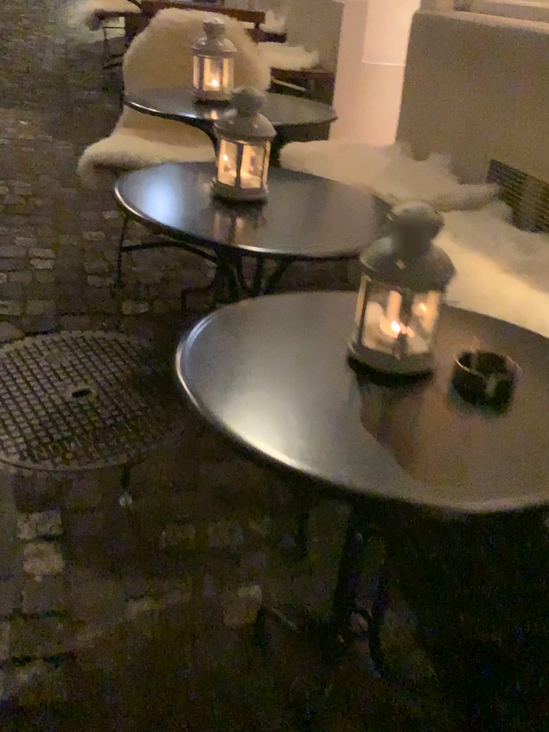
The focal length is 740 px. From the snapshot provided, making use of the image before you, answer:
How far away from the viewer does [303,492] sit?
184cm

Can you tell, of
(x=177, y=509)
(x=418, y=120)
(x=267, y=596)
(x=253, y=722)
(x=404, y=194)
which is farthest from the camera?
(x=418, y=120)

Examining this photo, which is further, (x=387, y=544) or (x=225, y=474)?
(x=225, y=474)

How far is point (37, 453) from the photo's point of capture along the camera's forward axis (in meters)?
1.94

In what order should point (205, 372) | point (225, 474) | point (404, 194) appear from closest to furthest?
point (205, 372) < point (225, 474) < point (404, 194)

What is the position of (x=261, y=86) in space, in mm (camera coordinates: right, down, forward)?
(-48, -990, 2652)

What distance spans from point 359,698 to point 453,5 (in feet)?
6.98

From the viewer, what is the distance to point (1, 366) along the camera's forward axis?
226cm

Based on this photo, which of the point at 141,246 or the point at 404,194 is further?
the point at 141,246

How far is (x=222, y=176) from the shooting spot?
1.47m

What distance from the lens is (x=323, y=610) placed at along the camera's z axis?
151cm

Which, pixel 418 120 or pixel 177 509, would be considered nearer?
pixel 177 509

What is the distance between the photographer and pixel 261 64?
2.68m

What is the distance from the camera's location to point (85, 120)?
179 inches

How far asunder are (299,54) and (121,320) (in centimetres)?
157

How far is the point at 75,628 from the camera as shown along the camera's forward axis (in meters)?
1.48

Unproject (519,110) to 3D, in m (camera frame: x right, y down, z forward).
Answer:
(0.65, -0.68, 1.98)

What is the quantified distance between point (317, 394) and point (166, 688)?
0.80 meters

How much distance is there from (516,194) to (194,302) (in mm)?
1162

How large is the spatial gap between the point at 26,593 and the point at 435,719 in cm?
85

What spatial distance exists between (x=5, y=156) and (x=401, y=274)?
335 centimetres

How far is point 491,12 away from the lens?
88.6 inches

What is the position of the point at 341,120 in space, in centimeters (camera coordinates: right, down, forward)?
(31, -114, 348)
